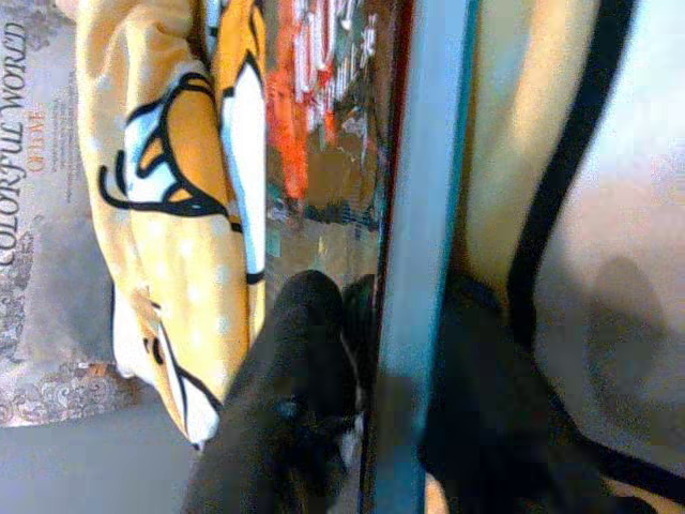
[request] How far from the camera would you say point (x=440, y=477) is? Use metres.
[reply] 0.066 m
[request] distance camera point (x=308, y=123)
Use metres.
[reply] 0.135 m
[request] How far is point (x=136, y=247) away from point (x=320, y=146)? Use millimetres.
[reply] 227 mm
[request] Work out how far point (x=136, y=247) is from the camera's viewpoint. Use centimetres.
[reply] 30.4 cm
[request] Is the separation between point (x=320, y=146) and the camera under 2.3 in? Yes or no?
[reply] no
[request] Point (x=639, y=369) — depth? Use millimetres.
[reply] 75 mm
